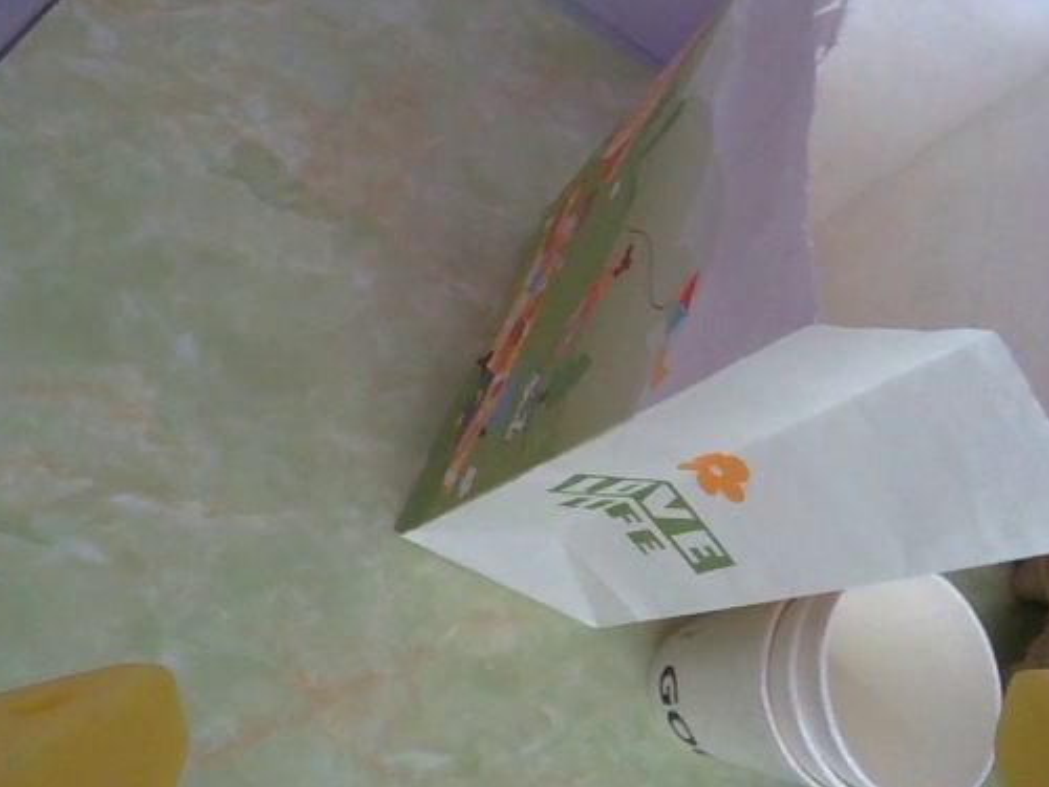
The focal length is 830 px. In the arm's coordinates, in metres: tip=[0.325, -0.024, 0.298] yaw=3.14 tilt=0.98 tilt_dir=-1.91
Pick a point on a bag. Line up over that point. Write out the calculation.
Bag: at (831, 464)
Where the gripper would land: (277, 711)
Gap right in the image ≈ 0.114 m
Gap up in the image ≈ 0.064 m
Image right, in the arm's axes = (cos(yaw), sin(yaw)) = (cos(3.14), sin(3.14)) = (-1.000, 0.002)
Image up, in the arm's axes = (-sin(yaw), cos(yaw)) = (-0.002, -1.000)
Move = gap right · image right + gap up · image up = 0.114 · (-1.000, 0.002) + 0.064 · (-0.002, -1.000) = (-0.114, -0.064) m
Goal = tip + move = (0.325, -0.024) + (-0.114, -0.064) = (0.211, -0.088) m
Distance to move = √((-0.114)² + (-0.064)²) = 0.131 m
Lined up already (within 0.02 m)? 0.131 ≥ 0.02, so no
